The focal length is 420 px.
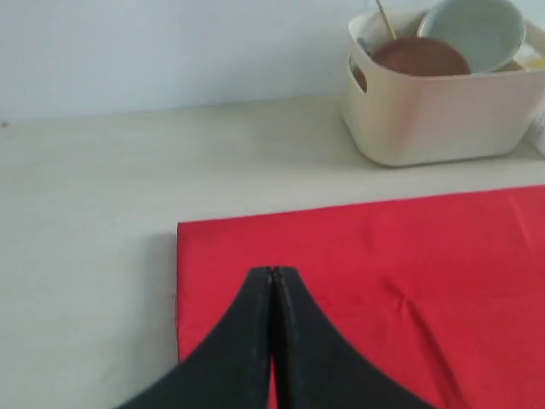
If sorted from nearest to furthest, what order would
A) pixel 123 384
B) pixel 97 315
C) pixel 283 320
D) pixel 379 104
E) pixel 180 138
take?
pixel 283 320 < pixel 123 384 < pixel 97 315 < pixel 379 104 < pixel 180 138

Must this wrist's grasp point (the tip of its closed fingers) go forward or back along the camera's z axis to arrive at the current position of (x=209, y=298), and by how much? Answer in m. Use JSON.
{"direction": "forward", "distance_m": 0.277}

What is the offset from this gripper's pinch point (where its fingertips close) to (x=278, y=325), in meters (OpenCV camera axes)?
(0.000, 0.000, -0.025)

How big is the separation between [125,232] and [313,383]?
44.3cm

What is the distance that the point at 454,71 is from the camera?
50.4 centimetres

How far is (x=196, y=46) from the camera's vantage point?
58.5cm

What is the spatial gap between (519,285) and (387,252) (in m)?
0.127

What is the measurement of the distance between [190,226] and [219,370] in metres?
0.394

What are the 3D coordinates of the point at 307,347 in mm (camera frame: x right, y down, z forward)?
(7, 29, 76)

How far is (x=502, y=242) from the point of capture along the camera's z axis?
17.78 inches

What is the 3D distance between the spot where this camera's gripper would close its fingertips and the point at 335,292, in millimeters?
304

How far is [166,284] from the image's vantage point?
425 mm

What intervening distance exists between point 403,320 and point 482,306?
7.9cm

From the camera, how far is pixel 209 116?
2.092 ft

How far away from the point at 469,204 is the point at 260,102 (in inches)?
13.41

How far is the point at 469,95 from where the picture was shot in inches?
18.29

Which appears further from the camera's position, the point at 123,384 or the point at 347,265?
the point at 347,265

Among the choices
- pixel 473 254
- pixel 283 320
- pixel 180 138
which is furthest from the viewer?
pixel 180 138

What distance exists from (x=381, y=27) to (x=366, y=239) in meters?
0.303

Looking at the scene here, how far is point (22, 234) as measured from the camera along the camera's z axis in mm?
471

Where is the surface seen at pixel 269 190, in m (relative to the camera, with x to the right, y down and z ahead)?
(-0.002, 0.006, 0.522)

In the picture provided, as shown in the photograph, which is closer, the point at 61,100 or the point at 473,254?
the point at 473,254

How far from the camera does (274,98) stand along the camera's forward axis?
669mm

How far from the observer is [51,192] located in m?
0.518

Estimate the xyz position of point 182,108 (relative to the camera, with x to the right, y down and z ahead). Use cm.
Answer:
(-13.7, -11.9, 65.1)

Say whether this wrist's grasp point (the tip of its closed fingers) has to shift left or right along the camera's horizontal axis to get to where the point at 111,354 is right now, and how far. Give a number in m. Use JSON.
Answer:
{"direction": "left", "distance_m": 0.142}
